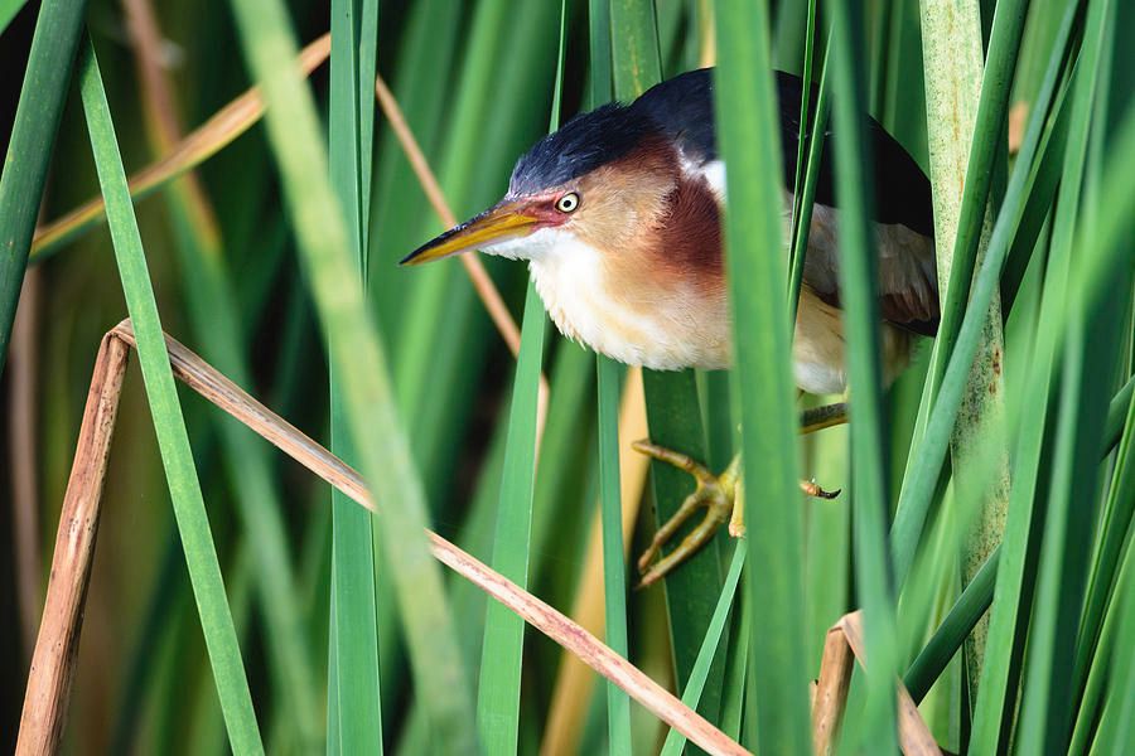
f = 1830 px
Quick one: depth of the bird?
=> Approximately 60.9 cm.
